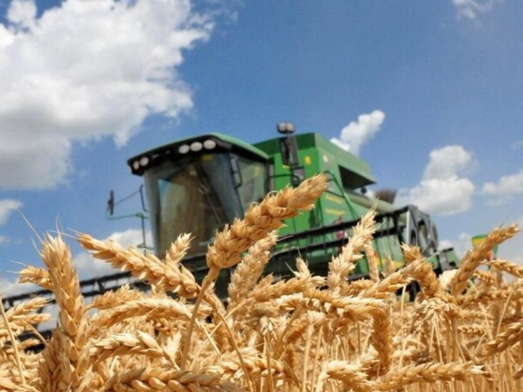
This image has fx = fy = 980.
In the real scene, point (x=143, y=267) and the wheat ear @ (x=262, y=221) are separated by 7.7 cm, point to point.
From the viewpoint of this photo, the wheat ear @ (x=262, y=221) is 56.6 cm away.
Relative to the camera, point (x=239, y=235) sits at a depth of 56.7 cm.
